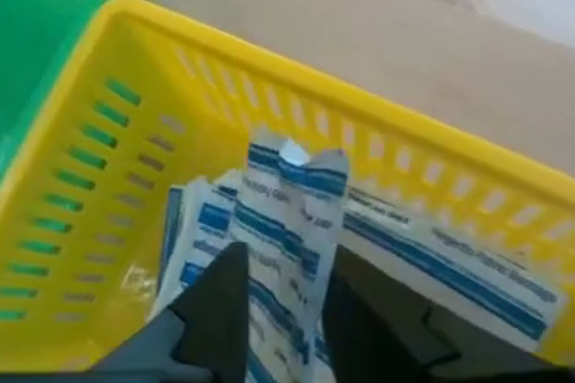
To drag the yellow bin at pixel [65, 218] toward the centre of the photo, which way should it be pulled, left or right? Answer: right
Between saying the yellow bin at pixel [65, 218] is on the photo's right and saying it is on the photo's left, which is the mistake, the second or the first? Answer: the first
